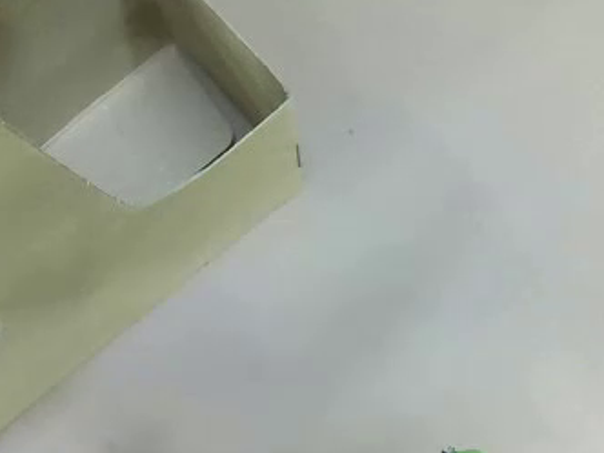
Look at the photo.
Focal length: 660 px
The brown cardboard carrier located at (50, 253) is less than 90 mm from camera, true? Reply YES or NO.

NO.

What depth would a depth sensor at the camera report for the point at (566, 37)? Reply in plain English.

Maybe 260 mm.

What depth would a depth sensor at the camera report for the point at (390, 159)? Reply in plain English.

Depth: 251 mm.

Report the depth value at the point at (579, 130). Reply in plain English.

Its depth is about 251 mm.

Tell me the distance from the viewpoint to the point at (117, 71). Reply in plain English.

About 254 mm from the camera.

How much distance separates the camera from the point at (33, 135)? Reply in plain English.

Roughly 249 mm.

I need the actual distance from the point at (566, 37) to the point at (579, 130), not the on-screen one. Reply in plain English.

That's roughly 42 mm.

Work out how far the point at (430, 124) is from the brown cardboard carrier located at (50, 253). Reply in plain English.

Roughly 158 mm in a straight line.

